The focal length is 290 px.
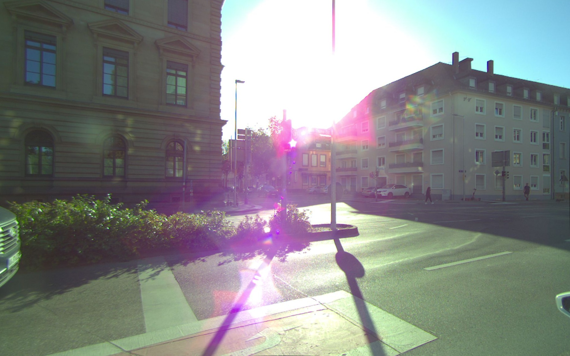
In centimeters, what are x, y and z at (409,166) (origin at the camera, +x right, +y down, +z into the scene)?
(1460, -152, 3479)

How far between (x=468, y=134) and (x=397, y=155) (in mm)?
8489

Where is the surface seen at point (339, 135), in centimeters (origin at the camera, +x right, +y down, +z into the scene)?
(851, -694, 4744)

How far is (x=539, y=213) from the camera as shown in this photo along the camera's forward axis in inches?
575

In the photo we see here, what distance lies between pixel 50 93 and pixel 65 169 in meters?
3.95

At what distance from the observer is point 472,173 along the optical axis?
1255 inches

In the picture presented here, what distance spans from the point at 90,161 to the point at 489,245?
61.4 feet

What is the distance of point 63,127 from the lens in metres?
15.8

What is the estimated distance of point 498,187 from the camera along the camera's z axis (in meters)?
30.2

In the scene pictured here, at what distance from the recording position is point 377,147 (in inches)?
1627

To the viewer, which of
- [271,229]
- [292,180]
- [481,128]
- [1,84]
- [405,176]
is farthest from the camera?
[292,180]

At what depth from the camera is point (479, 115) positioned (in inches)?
1276

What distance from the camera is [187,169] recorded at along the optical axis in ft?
63.2

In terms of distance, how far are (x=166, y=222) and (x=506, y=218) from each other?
13.5 metres

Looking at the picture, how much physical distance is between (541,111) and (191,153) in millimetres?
42904

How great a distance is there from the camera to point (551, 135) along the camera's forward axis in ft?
123

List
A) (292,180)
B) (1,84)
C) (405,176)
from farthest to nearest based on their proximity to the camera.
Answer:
(292,180) → (405,176) → (1,84)

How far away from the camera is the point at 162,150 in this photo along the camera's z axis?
61.5ft

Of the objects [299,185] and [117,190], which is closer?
[117,190]

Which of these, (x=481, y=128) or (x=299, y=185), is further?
(x=299, y=185)

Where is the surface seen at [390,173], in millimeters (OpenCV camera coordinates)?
(13868, -829, 39125)

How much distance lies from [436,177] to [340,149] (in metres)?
16.9

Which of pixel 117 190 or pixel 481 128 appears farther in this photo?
pixel 481 128
